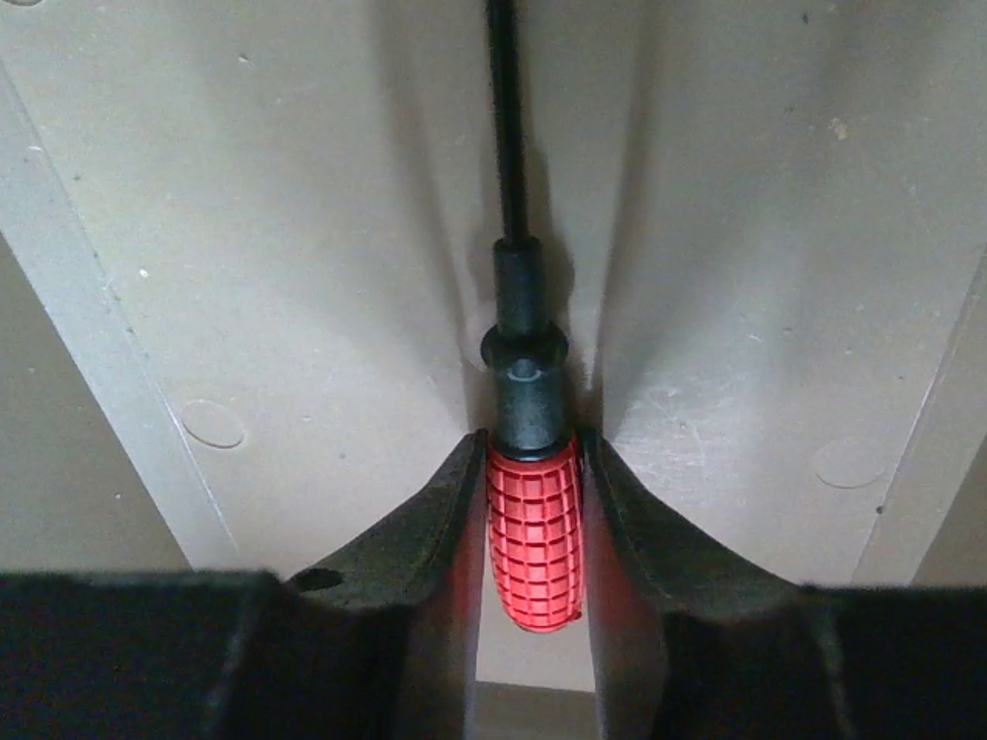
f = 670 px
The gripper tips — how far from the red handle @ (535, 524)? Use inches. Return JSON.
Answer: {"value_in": 0.8}
